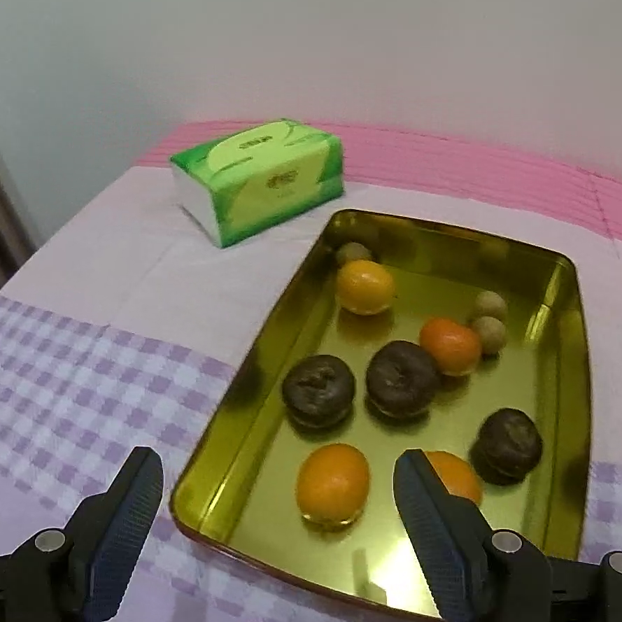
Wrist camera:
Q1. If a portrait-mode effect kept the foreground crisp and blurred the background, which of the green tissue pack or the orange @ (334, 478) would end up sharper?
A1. the orange

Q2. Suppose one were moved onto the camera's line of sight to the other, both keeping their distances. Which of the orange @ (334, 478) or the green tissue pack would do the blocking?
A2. the orange

